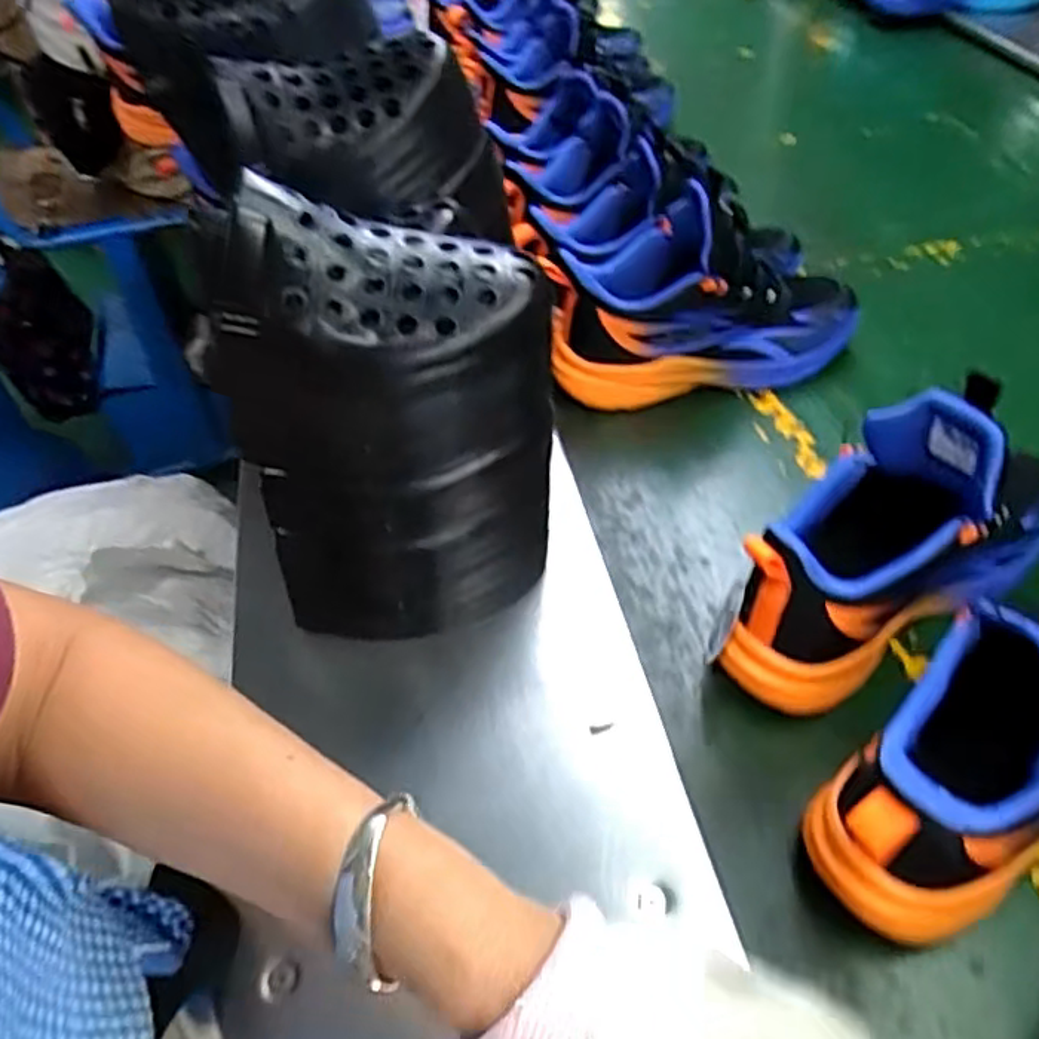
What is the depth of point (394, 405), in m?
0.383
